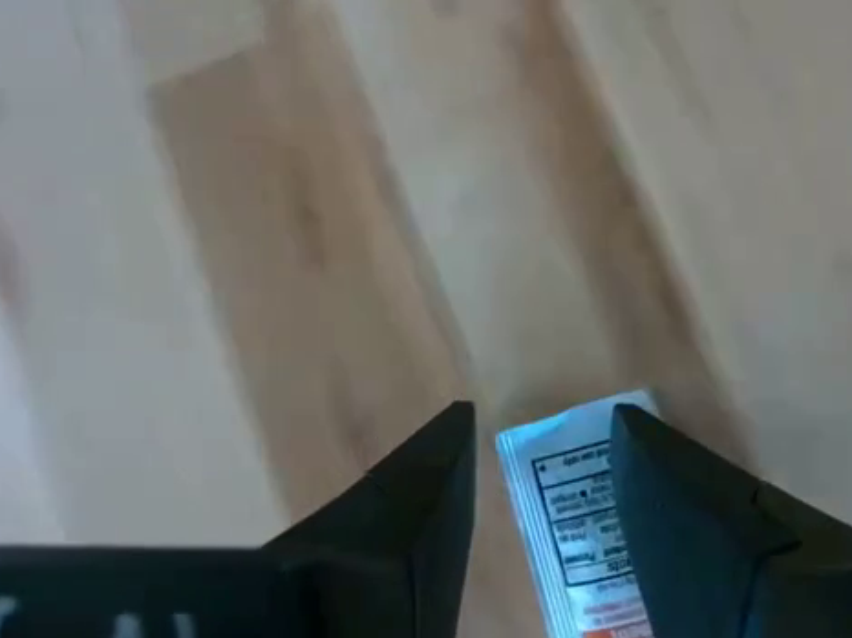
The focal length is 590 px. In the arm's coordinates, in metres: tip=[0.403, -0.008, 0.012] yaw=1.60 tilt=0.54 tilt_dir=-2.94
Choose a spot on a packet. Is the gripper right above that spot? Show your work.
Packet: pixel (573, 521)
Where the gripper would land: (554, 438)
Gap right in the picture ≈ 0.003 m
Gap up in the picture ≈ -0.015 m
Picture right, in the arm's axes = (cos(yaw), sin(yaw)) = (cos(1.60), sin(1.60)) = (-0.029, 1.000)
Picture up, in the arm's axes = (-sin(yaw), cos(yaw)) = (-1.000, -0.029)
Move = gap right × picture right + gap up × picture up = 0.003 × (-0.029, 1.000) + (-0.015) × (-1.000, -0.029) = (0.015, 0.003) m
New position = tip + move = (0.403, -0.008) + (0.015, 0.003) = (0.418, -0.005) m
Distance to move = √(0.015² + 0.003²) = 0.015 m
Lined up (within 0.02 m)? 0.015 < 0.02, so yes
